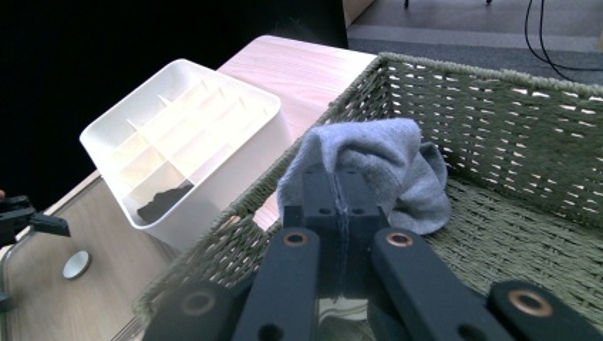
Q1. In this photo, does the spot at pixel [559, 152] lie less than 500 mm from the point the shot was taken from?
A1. yes

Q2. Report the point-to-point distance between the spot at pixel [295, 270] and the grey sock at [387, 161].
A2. About 95 mm.

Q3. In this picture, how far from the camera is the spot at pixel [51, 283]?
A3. Maybe 390 mm.

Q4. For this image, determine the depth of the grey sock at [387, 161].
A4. 143 mm from the camera.

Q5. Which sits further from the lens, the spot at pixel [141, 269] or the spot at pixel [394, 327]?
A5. My answer is the spot at pixel [141, 269].

